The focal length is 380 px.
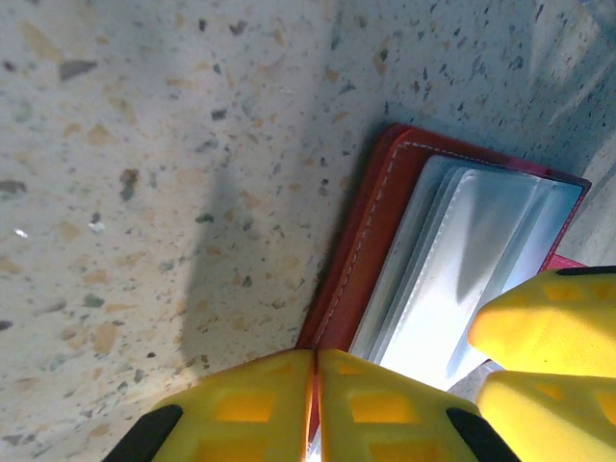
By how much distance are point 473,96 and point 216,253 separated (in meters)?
0.072

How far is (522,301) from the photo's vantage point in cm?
12.0

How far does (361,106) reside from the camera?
0.069m

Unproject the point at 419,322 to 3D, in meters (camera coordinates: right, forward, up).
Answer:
(0.033, 0.112, -0.028)

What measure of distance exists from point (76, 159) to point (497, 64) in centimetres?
9.3

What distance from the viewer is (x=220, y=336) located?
0.072m

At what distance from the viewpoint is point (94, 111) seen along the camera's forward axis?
1.66 inches

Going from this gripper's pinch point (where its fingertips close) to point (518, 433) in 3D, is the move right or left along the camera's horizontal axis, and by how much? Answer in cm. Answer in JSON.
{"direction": "right", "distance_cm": 5.0}

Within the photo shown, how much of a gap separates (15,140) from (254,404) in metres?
0.057

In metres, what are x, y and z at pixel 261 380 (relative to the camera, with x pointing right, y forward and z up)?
(-0.009, 0.072, -0.029)

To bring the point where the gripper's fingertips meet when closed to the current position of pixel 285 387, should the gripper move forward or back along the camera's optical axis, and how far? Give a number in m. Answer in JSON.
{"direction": "back", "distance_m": 0.024}

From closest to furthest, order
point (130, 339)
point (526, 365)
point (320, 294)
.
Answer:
point (130, 339) → point (320, 294) → point (526, 365)

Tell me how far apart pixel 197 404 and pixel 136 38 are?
5.6 cm

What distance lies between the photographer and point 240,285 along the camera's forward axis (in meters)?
0.069

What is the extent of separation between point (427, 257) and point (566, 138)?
9.8 centimetres

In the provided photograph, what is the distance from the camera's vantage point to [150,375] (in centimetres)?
6.5

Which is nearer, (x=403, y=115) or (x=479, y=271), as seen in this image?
(x=403, y=115)

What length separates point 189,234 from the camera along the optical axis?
58 mm

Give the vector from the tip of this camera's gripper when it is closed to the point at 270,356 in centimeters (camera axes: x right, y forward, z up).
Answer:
(-1.0, -0.9, 0.6)

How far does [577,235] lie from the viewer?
0.805 feet

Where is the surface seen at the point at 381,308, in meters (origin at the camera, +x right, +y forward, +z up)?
(0.019, 0.098, -0.020)

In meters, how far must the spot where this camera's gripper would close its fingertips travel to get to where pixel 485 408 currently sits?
0.047

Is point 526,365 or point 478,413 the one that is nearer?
point 478,413

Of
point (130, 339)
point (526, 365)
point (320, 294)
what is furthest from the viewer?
point (526, 365)

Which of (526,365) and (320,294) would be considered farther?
(526,365)

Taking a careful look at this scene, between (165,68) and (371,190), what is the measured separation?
4.5cm

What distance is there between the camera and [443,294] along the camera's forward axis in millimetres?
114
